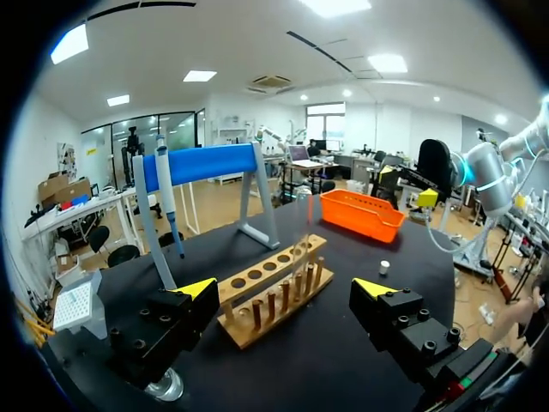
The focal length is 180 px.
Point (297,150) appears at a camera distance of 91.5 inches.
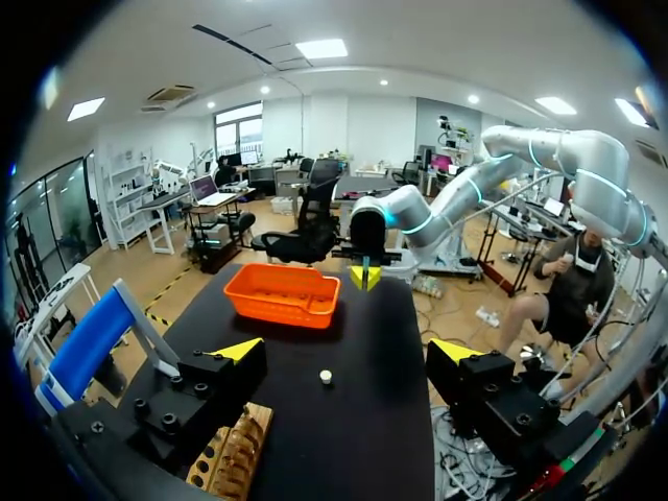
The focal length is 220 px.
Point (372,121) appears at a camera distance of 165.3 inches.
